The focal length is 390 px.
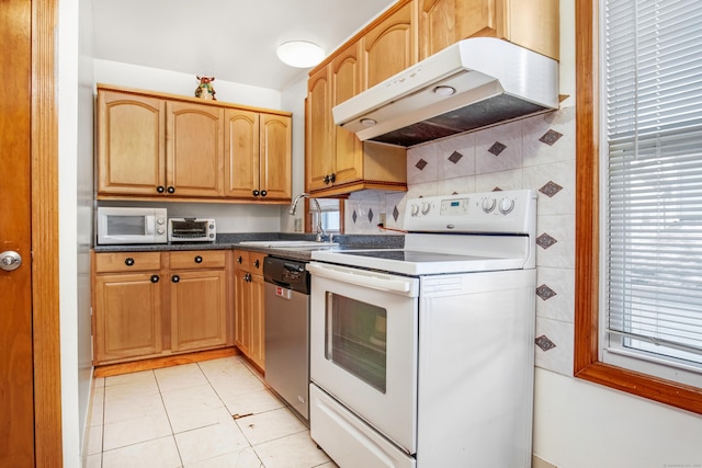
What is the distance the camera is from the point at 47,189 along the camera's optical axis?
133 centimetres

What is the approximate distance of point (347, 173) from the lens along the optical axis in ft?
7.53

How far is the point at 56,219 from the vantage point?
1.34 meters

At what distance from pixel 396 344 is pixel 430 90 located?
0.96 m

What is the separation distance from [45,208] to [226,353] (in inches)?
85.4

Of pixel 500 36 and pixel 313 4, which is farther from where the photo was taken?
pixel 313 4

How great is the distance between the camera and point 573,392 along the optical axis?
151cm

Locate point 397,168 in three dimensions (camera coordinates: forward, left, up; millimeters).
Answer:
(2268, -274, 387)

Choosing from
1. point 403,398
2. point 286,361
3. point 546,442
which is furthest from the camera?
point 286,361

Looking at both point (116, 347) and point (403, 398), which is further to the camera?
point (116, 347)

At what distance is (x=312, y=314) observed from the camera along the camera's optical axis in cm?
188

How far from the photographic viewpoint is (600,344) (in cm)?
145

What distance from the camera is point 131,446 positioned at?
1.86 metres

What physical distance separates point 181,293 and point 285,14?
2.19 metres

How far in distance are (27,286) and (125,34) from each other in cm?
235

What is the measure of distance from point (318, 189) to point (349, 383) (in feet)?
4.69

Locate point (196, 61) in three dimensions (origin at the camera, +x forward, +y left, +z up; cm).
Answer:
(335, 134, 150)

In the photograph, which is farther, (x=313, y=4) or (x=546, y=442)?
(x=313, y=4)

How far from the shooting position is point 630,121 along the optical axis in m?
1.38

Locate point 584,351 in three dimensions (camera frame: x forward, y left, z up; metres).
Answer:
(1.46, -0.88, -0.44)

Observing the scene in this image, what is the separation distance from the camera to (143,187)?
3.13m

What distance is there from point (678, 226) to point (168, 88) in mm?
3819

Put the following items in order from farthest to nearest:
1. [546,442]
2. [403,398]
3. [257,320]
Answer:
[257,320] → [546,442] → [403,398]
